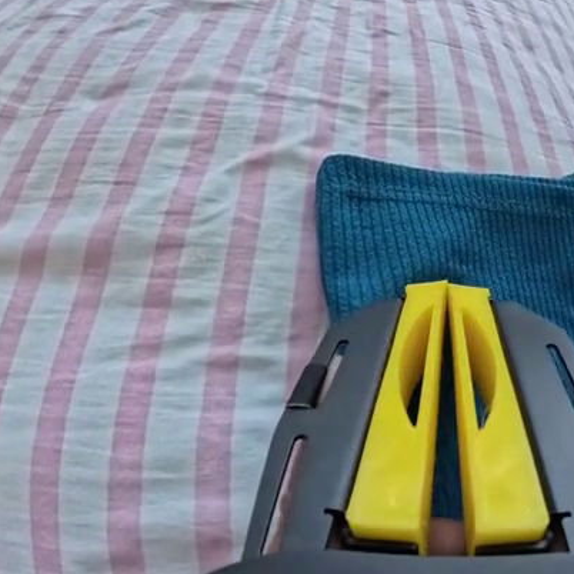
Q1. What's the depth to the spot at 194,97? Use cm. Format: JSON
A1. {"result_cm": 35.1}

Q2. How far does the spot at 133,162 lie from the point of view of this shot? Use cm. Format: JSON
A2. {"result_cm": 31.5}

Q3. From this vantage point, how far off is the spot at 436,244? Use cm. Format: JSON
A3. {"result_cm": 28.4}

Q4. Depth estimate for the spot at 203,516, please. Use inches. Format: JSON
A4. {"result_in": 8.3}

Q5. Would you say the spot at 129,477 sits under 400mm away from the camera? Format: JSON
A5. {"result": true}

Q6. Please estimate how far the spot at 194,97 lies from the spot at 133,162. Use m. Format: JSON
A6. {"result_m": 0.087}

